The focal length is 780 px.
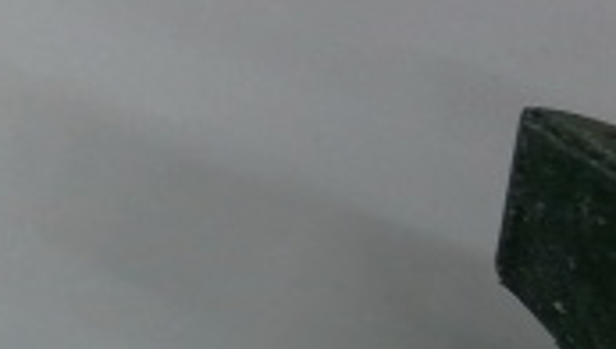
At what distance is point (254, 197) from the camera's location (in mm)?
129

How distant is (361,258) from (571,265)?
0.041 meters

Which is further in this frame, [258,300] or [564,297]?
[258,300]

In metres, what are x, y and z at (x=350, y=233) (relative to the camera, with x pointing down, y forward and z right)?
(0.009, 0.129, 0.006)

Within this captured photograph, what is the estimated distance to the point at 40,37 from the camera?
0.134 metres

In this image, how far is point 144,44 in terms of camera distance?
0.444ft

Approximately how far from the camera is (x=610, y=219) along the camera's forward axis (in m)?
0.086

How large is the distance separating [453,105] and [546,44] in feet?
0.063

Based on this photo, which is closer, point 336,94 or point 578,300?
point 578,300

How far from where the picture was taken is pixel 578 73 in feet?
0.456

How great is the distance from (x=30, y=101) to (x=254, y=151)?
41 mm

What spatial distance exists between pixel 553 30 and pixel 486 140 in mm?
24

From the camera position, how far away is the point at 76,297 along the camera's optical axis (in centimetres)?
12.2

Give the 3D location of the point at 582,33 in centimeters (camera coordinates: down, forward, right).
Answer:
(-2.4, 14.1, 4.5)

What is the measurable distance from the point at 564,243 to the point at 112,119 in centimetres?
7.4

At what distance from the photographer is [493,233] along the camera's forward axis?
0.428 ft

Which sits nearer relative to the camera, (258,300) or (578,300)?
(578,300)

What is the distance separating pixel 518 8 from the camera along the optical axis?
5.57 inches

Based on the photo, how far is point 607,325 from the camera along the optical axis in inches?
3.46

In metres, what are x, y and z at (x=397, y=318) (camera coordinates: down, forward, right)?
(0.022, 0.125, 0.012)
